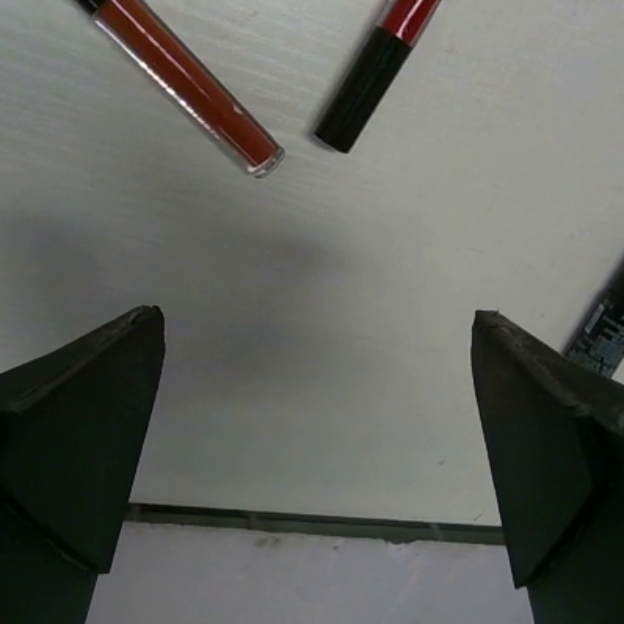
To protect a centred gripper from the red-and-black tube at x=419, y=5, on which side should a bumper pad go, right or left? Right
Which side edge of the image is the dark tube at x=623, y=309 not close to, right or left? Left
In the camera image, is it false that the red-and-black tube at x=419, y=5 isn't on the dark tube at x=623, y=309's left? Yes
